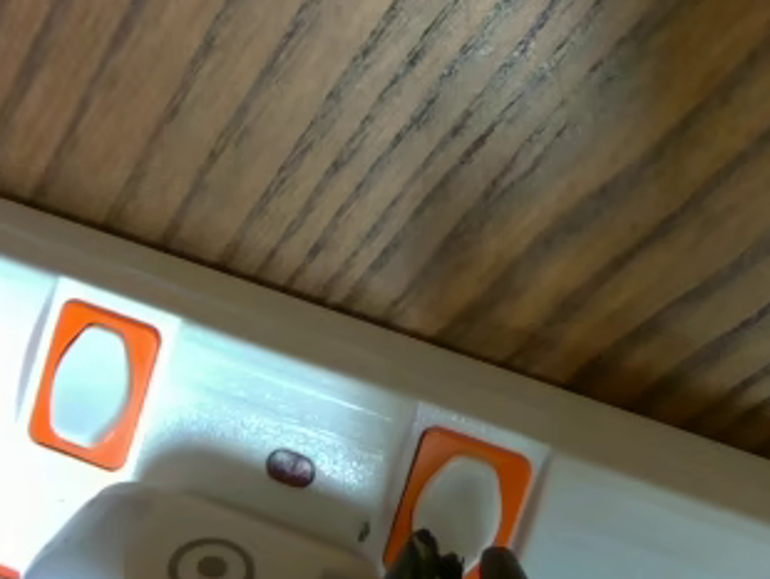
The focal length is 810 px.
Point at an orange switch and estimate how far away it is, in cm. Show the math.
Position in the image: (468, 483)
Endpoints: (402, 494), (513, 531)
Span in pixels = √((513 − 402)² + (531 − 494)²) = 117 px
Actual span ≈ 1.6 cm
Distance from the camera = focal length × actual span / span in pixels = 810 × 1.6 / 117 = 11.1 cm
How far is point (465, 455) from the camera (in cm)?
10.7
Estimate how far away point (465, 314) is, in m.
0.122
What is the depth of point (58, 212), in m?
0.130
